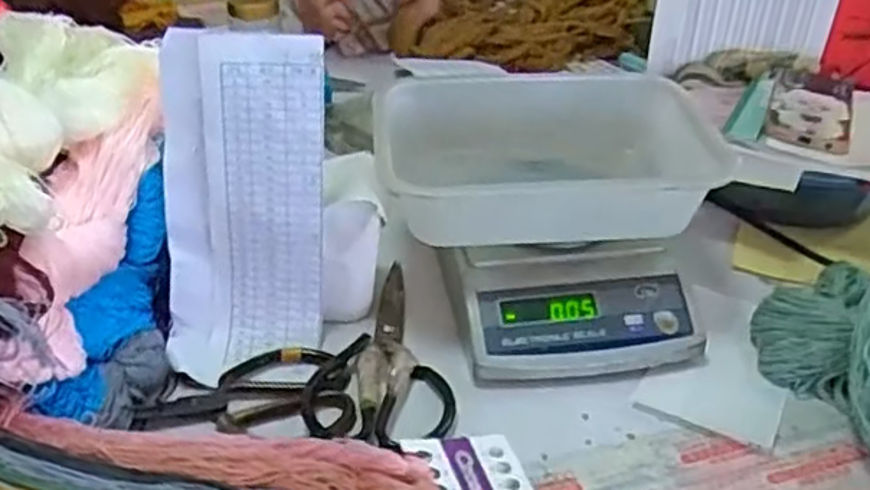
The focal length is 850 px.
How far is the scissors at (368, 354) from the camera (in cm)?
67.6
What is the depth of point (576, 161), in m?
0.691
